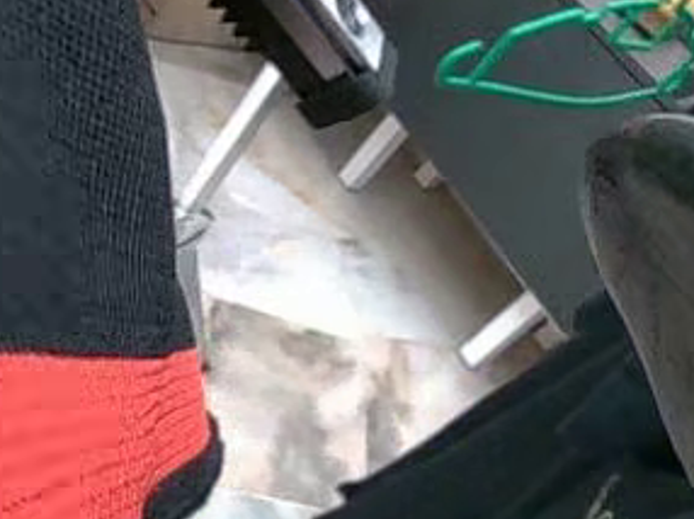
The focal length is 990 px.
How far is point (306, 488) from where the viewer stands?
3.822ft

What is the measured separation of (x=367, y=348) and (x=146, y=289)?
51.79 inches

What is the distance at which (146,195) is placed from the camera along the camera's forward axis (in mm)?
98

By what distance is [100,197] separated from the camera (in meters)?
0.088

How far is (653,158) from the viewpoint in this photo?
0.300 feet

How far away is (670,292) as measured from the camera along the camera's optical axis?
0.288 ft

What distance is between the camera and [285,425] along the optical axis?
47.53 inches

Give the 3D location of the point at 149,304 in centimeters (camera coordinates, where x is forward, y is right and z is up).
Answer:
(9.4, -1.9, -0.4)

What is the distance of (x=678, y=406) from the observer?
0.092 meters

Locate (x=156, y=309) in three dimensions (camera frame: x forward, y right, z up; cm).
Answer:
(9.6, -1.9, -0.5)

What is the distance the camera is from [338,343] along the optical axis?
4.506ft

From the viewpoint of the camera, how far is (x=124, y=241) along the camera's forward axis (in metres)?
0.091

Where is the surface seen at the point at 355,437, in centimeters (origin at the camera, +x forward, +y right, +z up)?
(126.9, 0.9, -22.5)
